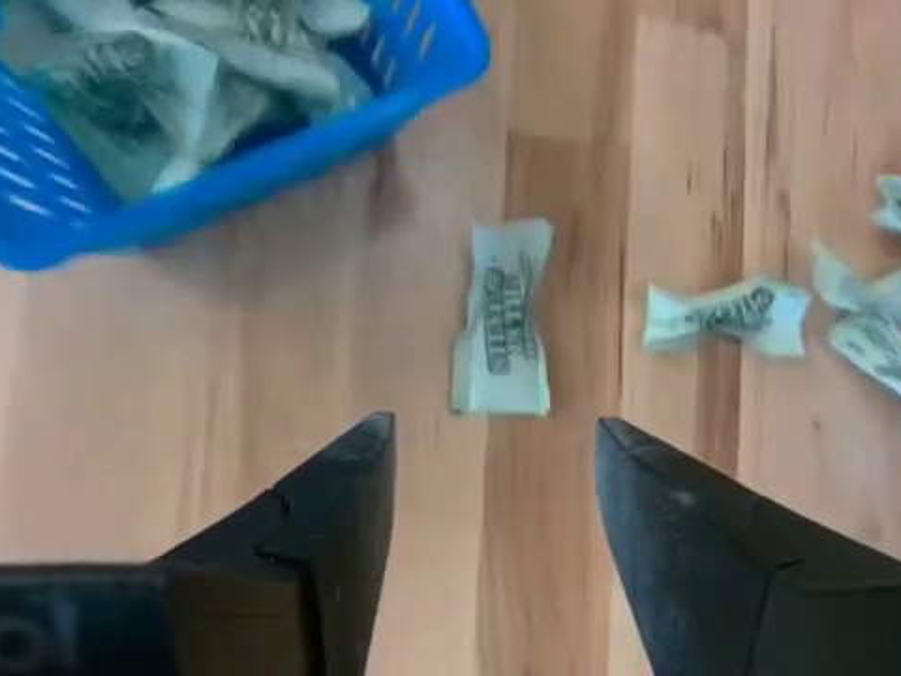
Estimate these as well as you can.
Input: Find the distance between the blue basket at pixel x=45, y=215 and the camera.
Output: Estimated at 0.133 m.
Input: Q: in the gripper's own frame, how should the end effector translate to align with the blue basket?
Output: The offset is 0.099 m left and 0.037 m up.
